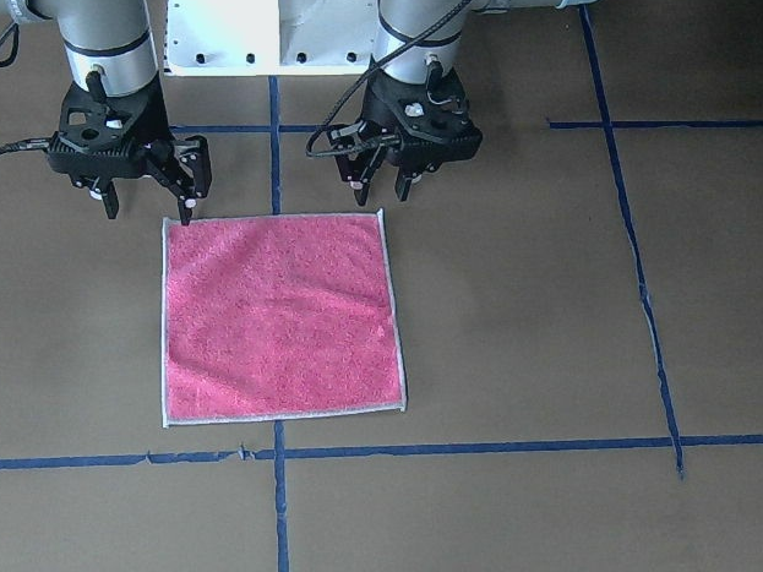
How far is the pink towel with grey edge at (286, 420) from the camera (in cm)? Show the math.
True size ≈ 23.5 cm
Edge pixels: (169, 429), (403, 410)
Size in the image = √((403 - 169)² + (429 - 410)²) = 235 px
Focal length ≈ 850 px
Distance = focal length × true size / size in the image = 850 × 23.5 / 235 = 85.0 cm
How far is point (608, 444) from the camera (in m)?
0.850
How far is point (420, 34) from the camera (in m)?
0.710
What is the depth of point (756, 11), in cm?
111.5
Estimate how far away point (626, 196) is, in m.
0.978
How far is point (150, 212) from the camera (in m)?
0.940
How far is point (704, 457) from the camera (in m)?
0.851
